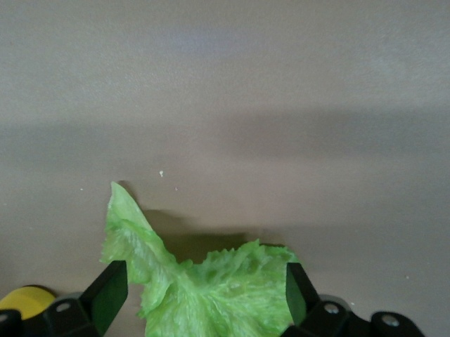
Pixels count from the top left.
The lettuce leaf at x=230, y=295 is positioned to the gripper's right.
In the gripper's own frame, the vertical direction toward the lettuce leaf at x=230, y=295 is down.
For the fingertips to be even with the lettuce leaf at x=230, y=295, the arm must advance 0.03 m.
